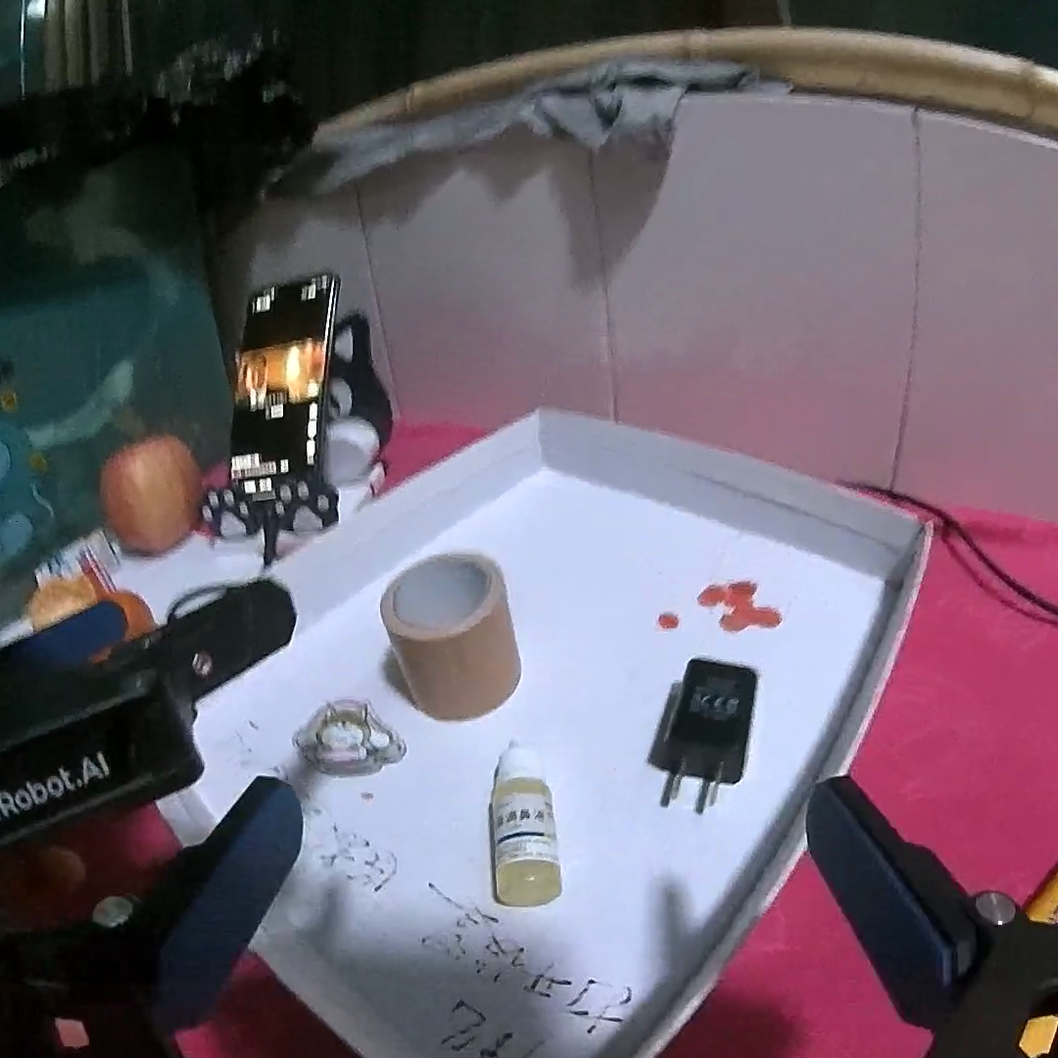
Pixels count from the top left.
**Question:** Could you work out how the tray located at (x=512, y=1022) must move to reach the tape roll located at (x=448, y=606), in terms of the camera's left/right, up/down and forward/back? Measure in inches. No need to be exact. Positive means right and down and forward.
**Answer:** -1, -5, 3

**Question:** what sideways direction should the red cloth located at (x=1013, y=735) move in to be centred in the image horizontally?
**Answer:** left

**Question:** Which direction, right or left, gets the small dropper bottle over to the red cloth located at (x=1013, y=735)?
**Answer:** right

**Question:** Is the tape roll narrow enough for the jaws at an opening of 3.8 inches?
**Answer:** Yes.

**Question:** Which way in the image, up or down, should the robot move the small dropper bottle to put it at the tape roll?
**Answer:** up

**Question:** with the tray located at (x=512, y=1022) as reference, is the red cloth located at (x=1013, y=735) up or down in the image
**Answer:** up

